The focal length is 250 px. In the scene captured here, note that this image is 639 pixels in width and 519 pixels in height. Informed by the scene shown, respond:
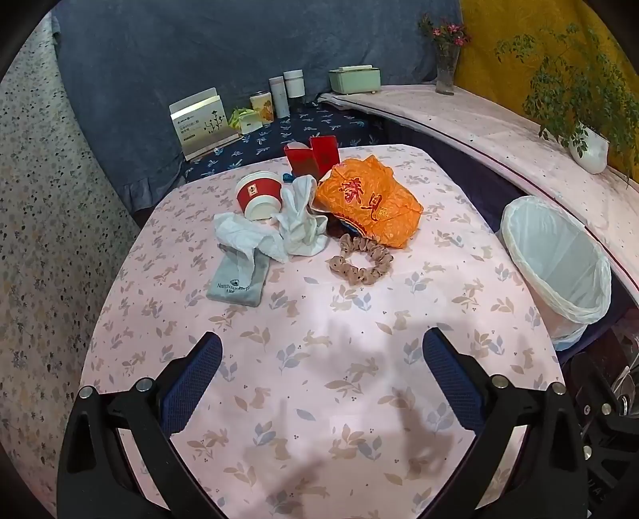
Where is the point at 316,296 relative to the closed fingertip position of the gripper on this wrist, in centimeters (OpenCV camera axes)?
(-0.5, 0.8, 15.0)

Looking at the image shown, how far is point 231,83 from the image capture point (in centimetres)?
75.8

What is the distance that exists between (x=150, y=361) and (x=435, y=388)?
332 millimetres

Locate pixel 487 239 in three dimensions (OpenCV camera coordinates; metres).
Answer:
(0.241, -0.029, 0.296)

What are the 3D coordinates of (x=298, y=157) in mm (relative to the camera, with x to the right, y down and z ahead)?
(-36, -168, 379)

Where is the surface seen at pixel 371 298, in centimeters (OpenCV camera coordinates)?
(5.7, 4.4, 26.8)

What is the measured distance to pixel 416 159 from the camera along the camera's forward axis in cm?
47.2

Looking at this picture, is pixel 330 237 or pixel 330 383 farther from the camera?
pixel 330 237

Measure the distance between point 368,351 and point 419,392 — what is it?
0.220 ft

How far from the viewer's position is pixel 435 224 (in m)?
0.332

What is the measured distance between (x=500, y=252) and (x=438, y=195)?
15.0cm

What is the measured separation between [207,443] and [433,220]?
40.7cm

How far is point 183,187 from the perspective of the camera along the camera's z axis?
566 mm

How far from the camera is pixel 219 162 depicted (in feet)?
2.225

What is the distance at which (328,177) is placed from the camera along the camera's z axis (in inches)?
11.82

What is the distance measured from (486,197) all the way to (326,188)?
1.972 feet

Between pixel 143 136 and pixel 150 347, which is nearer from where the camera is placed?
pixel 150 347

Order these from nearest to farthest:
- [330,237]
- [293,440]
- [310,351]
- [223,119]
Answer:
[293,440], [310,351], [330,237], [223,119]

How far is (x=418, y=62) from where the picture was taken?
0.898 m

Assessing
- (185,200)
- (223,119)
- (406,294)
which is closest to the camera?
(406,294)

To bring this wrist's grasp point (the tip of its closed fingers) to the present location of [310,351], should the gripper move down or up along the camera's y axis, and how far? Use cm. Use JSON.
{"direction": "down", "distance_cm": 5.9}

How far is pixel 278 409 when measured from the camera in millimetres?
199

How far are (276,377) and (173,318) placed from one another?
0.171 metres

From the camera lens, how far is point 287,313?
0.893 ft

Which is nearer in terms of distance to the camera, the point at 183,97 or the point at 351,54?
the point at 183,97

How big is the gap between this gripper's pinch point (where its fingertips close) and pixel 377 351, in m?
0.125

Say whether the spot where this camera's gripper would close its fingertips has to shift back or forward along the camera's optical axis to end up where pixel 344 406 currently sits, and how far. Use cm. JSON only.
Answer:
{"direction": "forward", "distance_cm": 6.4}
